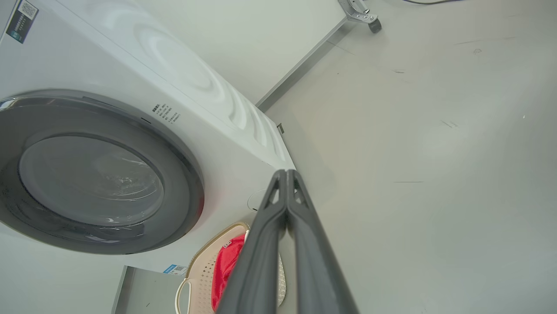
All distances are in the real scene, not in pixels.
The estimated distance from point (x=194, y=193) to point (x=479, y=223) is 54 centimetres.
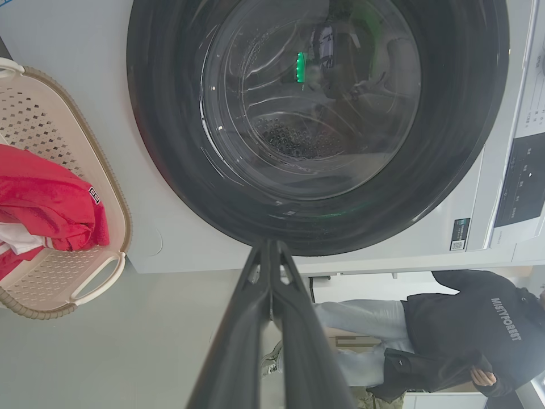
The estimated distance from point (x=42, y=286) to point (x=294, y=192) is 37 centimetres.
